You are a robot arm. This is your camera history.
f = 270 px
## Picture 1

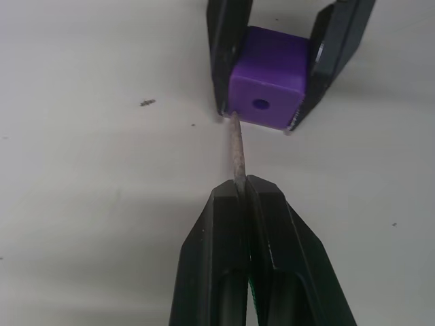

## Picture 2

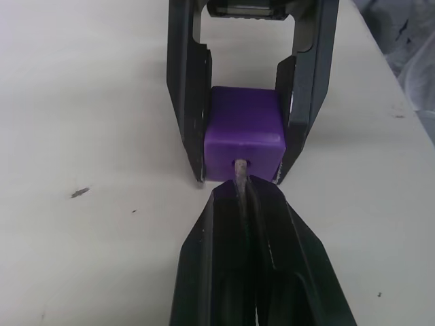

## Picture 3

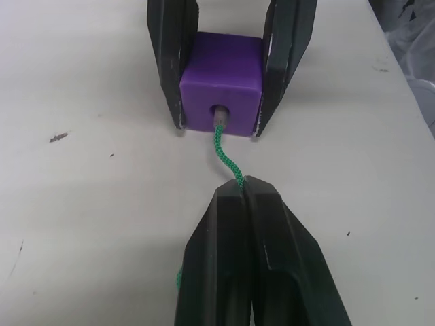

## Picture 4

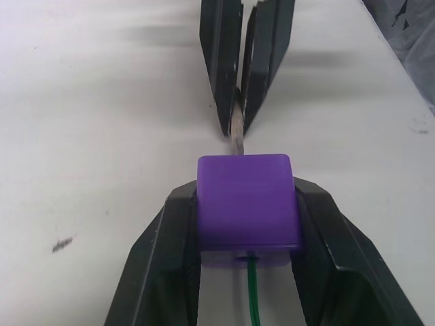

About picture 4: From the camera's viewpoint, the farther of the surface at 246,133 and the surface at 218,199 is the surface at 246,133.
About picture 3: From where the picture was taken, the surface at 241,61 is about 99 millimeters away.
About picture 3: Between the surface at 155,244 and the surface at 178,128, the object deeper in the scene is the surface at 178,128.
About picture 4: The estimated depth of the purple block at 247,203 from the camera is 75 millimeters.
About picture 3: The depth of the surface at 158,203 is 99 millimeters.
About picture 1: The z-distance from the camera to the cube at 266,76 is 99 millimeters.
